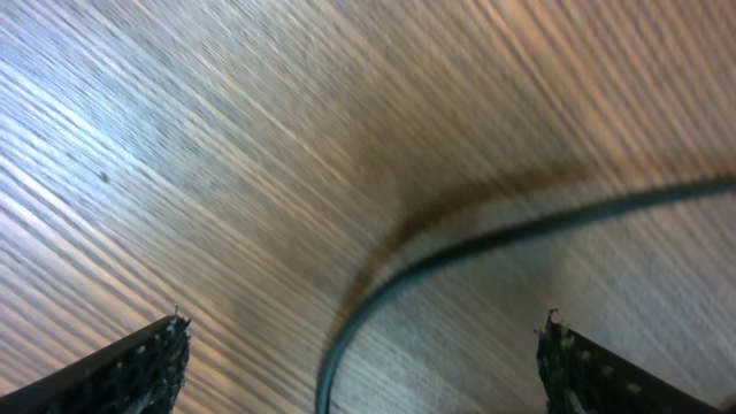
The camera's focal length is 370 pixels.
With the point at (605,361) as zero, what's the depth of the point at (236,153)? Roughly is fine. Answer in a sentence.
The camera's distance to the point at (236,153) is greater than its distance to the point at (605,361) by 0.04 meters.
Tell me which of the point at (370,214) and the point at (621,397) is more distant from the lens. Answer in a sentence.
Between the point at (370,214) and the point at (621,397), the one lying at greater depth is the point at (370,214).
Compute the depth of the point at (336,31) in camera coordinates. Roughly is fine. Answer in a sentence.
The point at (336,31) appears at a camera distance of 0.10 meters.
Please report the distance between the lens and the point at (262,204). Roughly is fine. Answer in a sentence.
The distance between the lens and the point at (262,204) is 0.11 meters.
The point at (412,374) is how far from the camera? Roughly is fine. Answer in a sentence.
The range from the camera to the point at (412,374) is 0.14 meters.
dist the point at (621,397) to the point at (412,374)? Roughly is fine. Answer in a sentence.
A string stretched from the point at (621,397) to the point at (412,374) would measure 0.09 meters.
